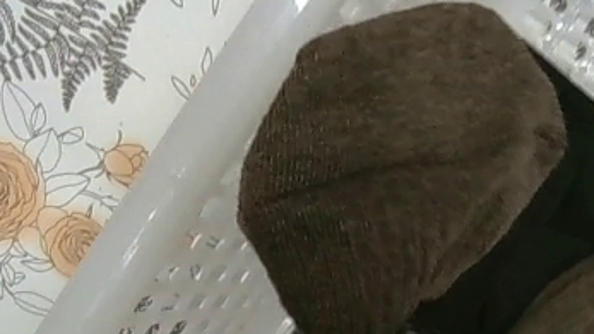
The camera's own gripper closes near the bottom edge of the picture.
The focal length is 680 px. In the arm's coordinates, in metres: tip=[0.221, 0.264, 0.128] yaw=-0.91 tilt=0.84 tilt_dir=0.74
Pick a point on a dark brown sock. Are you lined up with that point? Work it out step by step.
Dark brown sock: pixel (397, 148)
Spot straight below the gripper: (358, 327)
Offset right in the picture ≈ 0.010 m
Offset up in the picture ≈ 0.038 m
Picture right, in the arm's axes = (cos(yaw), sin(yaw)) = (cos(-0.91), sin(-0.91)) = (0.614, -0.790)
Picture up, in the arm's axes = (-sin(yaw), cos(yaw)) = (0.790, 0.614)
Move = offset right × picture right + offset up × picture up = 0.010 × (0.614, -0.790) + 0.038 × (0.790, 0.614) = (0.036, 0.015) m
New position = tip + move = (0.221, 0.264) + (0.036, 0.015) = (0.257, 0.279) m
Distance to move = √(0.036² + 0.015²) = 0.039 m
Lined up (within 0.02 m)? 0.039 ≥ 0.02, so no
